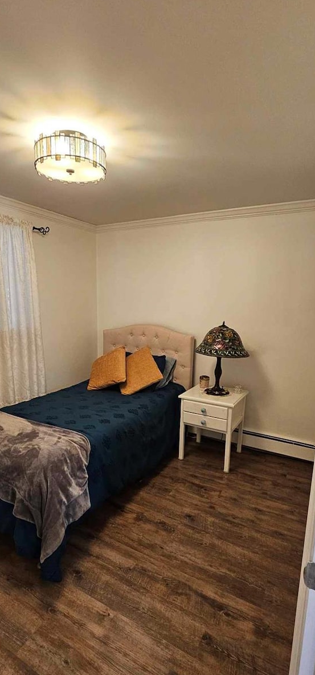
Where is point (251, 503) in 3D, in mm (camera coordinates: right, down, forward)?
(700, 1241, 2339)

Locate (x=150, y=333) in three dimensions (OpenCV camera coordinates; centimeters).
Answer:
(-8, -3, 358)

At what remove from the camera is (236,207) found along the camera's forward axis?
10.0 ft

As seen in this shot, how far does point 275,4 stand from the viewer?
3.25ft

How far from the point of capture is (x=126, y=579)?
1.64 m

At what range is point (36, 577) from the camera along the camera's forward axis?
1.64 meters

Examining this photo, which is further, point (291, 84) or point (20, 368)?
point (20, 368)

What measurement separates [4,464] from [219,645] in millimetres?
1351

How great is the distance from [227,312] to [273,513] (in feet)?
5.96

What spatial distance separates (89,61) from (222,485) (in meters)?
2.70

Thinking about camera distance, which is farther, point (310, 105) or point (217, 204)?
point (217, 204)

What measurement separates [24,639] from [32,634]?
0.12 ft

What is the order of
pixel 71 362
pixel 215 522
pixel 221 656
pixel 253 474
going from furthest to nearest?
pixel 71 362, pixel 253 474, pixel 215 522, pixel 221 656

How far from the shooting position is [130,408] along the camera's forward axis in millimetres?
2627

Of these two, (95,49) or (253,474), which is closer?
(95,49)

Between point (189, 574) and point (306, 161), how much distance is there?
2.49m

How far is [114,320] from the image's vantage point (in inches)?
156

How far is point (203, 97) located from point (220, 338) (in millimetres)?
1755

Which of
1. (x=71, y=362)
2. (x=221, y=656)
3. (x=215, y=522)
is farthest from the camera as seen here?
(x=71, y=362)

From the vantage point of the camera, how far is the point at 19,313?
118 inches

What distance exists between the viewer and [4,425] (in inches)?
81.9

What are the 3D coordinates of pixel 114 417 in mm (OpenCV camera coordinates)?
(-331, 610, 2413)

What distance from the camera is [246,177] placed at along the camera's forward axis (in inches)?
91.5
